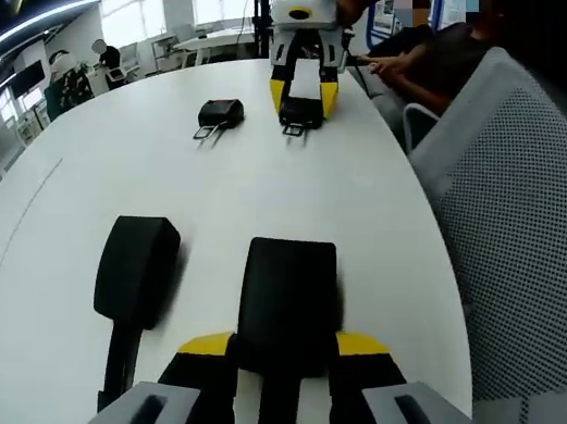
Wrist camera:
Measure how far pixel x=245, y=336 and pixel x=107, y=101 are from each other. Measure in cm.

72.2 centimetres

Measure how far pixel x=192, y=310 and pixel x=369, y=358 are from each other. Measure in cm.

10.8 centimetres

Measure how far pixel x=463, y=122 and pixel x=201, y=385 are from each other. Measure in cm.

29.2 centimetres

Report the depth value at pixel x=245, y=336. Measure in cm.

9.9 centimetres

